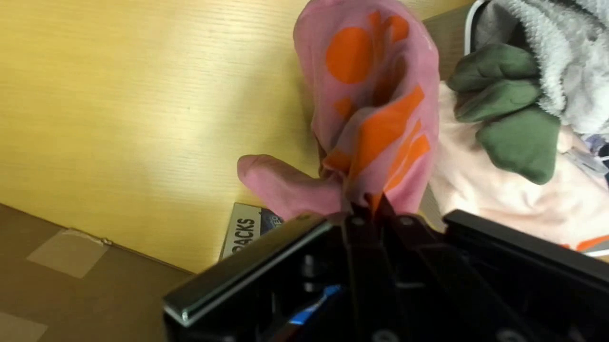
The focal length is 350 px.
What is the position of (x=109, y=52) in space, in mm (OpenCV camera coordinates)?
(-244, -149, 437)

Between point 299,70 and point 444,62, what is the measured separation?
7.18 inches

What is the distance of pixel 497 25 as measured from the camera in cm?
30.2

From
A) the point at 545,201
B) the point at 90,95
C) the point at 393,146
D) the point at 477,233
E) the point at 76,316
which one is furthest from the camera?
the point at 90,95

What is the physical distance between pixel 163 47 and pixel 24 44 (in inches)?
6.43

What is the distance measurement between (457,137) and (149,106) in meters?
0.376

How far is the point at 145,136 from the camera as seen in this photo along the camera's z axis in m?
0.473

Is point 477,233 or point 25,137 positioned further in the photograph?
point 25,137

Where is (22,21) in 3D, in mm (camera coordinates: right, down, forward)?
(-337, -180, 418)

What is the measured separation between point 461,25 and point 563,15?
0.075m

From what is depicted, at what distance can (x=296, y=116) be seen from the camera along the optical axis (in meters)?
0.482

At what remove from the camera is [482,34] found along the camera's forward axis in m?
0.312

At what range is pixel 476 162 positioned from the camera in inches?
12.33

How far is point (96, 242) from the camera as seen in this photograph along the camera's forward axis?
0.505 metres

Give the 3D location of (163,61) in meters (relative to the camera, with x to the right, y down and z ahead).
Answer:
(-0.179, -0.141, 0.445)

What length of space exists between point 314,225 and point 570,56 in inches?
10.32

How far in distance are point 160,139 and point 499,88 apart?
0.404 m

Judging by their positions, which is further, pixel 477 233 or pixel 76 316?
pixel 76 316

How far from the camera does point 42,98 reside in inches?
17.63

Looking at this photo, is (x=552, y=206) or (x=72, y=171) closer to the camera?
(x=552, y=206)

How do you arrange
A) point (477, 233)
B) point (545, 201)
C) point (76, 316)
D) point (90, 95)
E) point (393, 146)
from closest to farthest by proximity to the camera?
1. point (477, 233)
2. point (393, 146)
3. point (545, 201)
4. point (76, 316)
5. point (90, 95)

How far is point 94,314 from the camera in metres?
0.399

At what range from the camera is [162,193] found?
50.1 centimetres
